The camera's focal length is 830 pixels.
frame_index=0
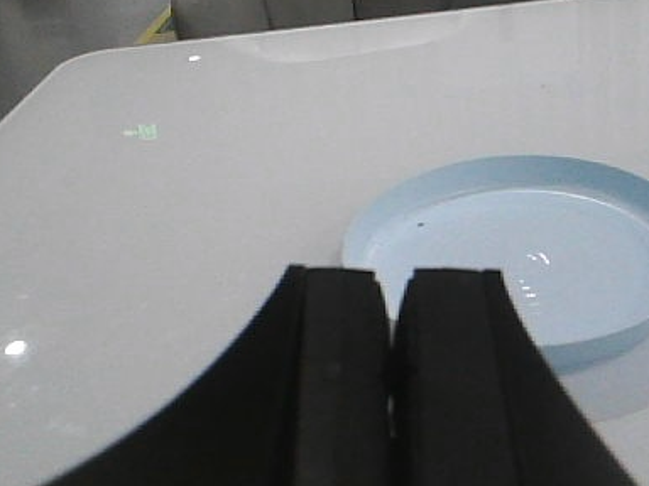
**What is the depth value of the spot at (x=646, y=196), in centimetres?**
about 46.0 cm

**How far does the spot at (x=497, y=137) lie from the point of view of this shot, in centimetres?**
about 58.0 cm

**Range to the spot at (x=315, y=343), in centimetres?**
about 10.0 cm

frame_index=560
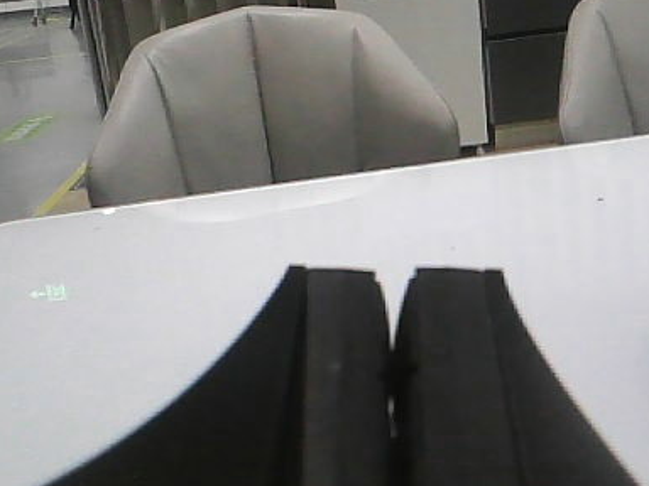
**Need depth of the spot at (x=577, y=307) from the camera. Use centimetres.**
about 57.0 cm

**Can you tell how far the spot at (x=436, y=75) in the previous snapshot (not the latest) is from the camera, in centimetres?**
about 70.0 cm

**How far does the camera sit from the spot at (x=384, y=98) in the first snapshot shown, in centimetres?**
about 67.1 cm

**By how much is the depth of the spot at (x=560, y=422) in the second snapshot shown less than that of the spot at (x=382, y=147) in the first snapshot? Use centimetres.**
50.5 cm

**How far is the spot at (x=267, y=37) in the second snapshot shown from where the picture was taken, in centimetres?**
about 116.1 cm

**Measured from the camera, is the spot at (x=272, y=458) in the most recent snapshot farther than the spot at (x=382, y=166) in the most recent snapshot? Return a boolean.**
false

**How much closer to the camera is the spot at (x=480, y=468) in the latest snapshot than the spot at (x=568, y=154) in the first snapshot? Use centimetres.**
46.3 cm

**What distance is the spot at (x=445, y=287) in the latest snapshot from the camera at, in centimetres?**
about 11.2 cm

